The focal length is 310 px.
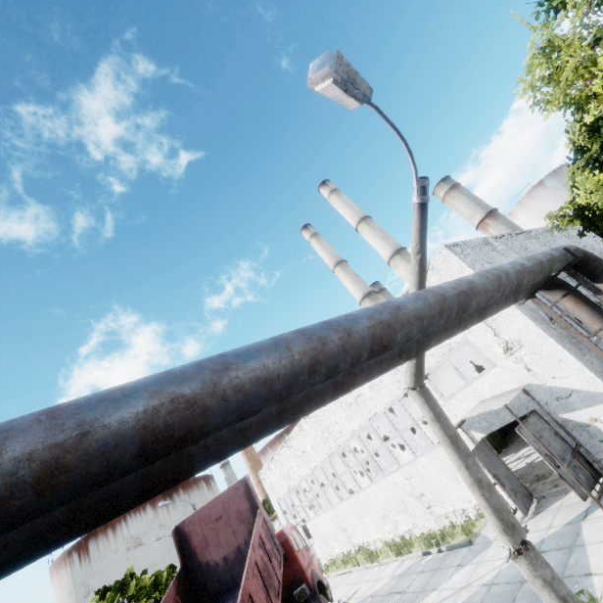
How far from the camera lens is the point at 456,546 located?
10997 millimetres

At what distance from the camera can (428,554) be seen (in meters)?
12.1

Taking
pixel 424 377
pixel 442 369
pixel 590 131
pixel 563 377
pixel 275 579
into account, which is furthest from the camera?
pixel 442 369

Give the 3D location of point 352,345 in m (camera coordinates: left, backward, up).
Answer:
(-0.50, -3.07, -0.43)

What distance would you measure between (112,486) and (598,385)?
449 inches

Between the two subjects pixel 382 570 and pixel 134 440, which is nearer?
pixel 134 440

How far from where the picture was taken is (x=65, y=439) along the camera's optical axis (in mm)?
1718

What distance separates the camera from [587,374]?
8.71 meters

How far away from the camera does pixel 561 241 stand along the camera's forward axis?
17169 mm

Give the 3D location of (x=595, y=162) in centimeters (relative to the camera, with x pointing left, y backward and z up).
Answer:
(-1031, -1113, 484)

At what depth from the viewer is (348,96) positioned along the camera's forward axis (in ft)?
13.6

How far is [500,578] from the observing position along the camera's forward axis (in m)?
7.99

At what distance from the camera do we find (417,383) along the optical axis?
640cm

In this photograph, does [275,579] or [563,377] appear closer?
[275,579]

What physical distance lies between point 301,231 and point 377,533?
37862 millimetres

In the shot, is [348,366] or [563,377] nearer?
[348,366]

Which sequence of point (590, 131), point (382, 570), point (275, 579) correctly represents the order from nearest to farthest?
point (275, 579) → point (590, 131) → point (382, 570)

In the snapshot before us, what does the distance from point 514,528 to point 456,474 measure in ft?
26.2

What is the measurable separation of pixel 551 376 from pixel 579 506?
3448 mm

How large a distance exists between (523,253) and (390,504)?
13535mm

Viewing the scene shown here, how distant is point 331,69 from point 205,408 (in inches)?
157

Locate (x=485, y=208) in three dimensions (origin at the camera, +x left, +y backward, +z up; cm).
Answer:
(-4107, -7073, 2065)

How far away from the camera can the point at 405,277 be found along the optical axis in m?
34.3
